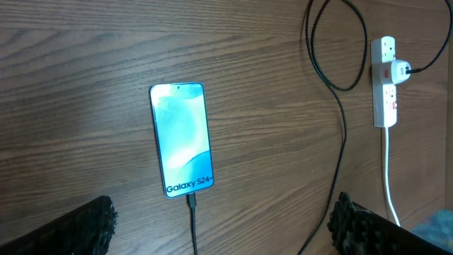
[request] For reaching the phone at <178, 105>, does the power strip at <383, 45> go up or down in the picture?
[reply] Down.
[request] which way does the phone at <178, 105> need to move to get to the power strip at <383, 45>? left or right?
[reply] Right.
[request] Would a 10 centimeters gap between the fingers be wide enough for the phone at <178, 105>? Write 1 for yes and 0 for no.
[reply] 1
